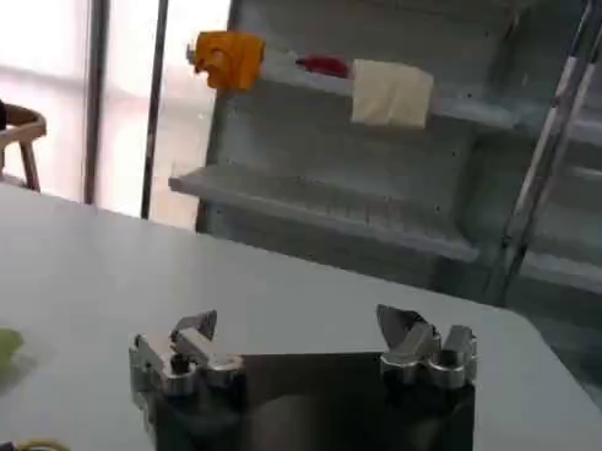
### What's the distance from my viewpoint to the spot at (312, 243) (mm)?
1566mm.

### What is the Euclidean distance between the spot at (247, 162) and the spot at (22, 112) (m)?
1.102m.

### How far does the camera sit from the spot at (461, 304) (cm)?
58.0cm.

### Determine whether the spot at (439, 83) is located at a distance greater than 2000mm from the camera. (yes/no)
No.

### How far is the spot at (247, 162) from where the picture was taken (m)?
1.555m.

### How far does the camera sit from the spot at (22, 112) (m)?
1.783m.

